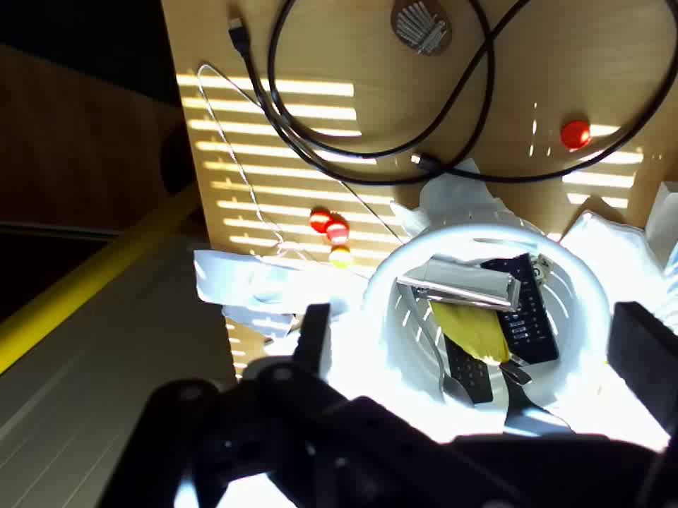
closer to camera: pixel (376, 252) or pixel (592, 289)? Tell me briefly. -> The nearer one is pixel (592, 289).
Is pixel (38, 56) nearer than 0.7 m to the camera or not? -> No.
Of pixel (287, 375) and pixel (544, 267), is the latter farther from the camera? -> Yes.
What distance separates pixel (534, 293) from the camera? Tell me briefly. -> Around 0.566 m.
Pixel (41, 104) — depth? Tell me briefly. -> Its depth is about 1.602 m.
